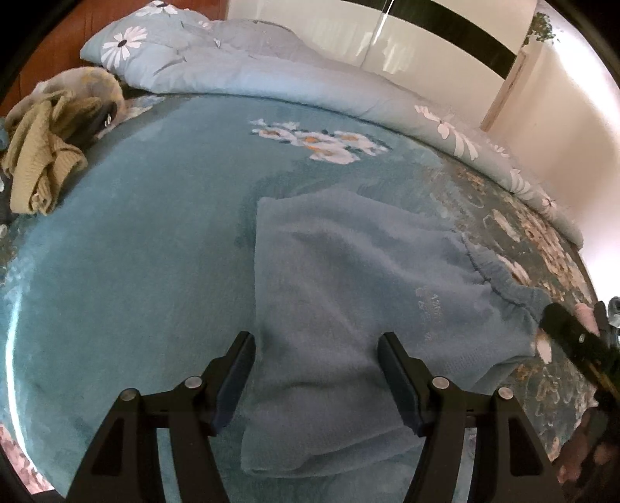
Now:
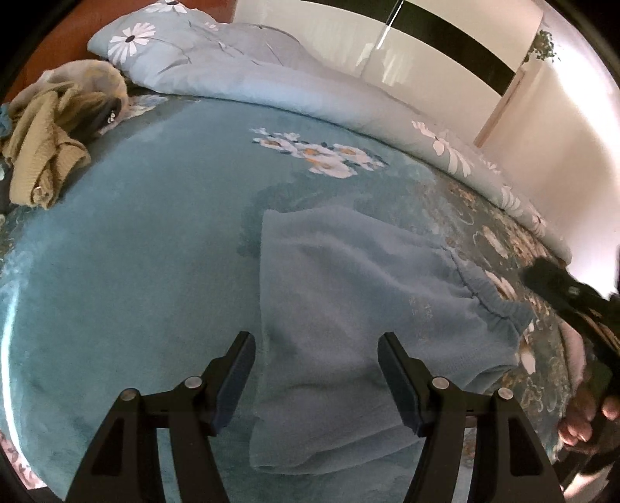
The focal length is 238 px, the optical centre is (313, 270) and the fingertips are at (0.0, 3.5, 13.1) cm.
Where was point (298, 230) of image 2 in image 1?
[295, 217]
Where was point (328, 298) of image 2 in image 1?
[328, 291]
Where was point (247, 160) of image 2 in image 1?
[246, 152]
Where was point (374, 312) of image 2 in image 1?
[378, 306]
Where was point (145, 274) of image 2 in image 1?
[145, 274]
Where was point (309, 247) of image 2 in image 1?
[306, 235]
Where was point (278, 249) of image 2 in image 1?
[274, 238]
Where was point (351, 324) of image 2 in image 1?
[353, 319]
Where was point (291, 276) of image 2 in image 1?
[288, 268]
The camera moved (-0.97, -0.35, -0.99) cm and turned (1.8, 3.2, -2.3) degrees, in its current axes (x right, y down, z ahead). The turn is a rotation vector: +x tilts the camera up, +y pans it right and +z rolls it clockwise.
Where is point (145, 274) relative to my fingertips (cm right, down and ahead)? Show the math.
Same point in image 1: (145, 274)
Lens distortion: too large to triangulate
Depth ≈ 15.5 cm
Right of the camera ≈ -13.3 cm
Down from the camera ≈ 0.4 cm
From the fingertips = (right, down, depth) − fingertips = (-13.3, 0.4, 15.5) − (0.0, 3.5, 13.1) = (-13.3, -3.1, 2.4) cm
Between the fingers? no
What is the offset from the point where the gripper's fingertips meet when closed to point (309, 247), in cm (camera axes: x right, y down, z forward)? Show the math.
Same point in image 1: (306, 235)
Lens distortion: small
Without the rotation = (306, 235) rotated by (-1.8, -3.2, 2.3) degrees = (294, 242)
Parallax in x = 294 − 309 = -15 px
Pixels from centre = 294 − 313 = -19 px
Depth = (focal length × move right − pixels from centre × move ahead) / parallax = (238 × (-0.97) − (-19) × (-0.99)) / (-15) = (-230.86 − 18.81) / (-15) = -249.67 / (-15) = 16.6 cm
Right of the camera = (x − centre x) × depth / focal length = (309 − 313) × 16.6 / 238 = -0.3 cm
Down from the camera = (y − centre y) × depth / focal length = (247 − 270) × 16.6 / 238 = -1.6 cm
From the fingertips = (right, down, depth) − fingertips = (-0.3, -1.6, 16.6) − (0.0, 3.5, 13.1) = (-0.3, -5.1, 3.5) cm
Between the fingers? no
